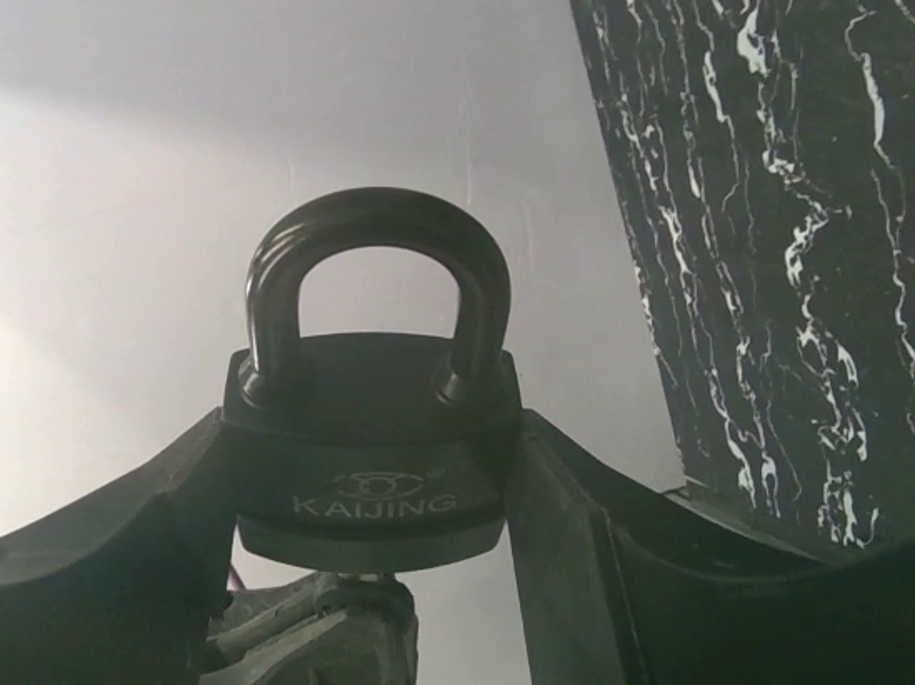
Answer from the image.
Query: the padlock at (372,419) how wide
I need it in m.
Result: 0.055
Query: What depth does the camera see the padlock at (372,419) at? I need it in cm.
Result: 12.8
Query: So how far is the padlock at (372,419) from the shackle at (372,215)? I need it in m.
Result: 0.037
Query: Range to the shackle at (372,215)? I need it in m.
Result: 0.113
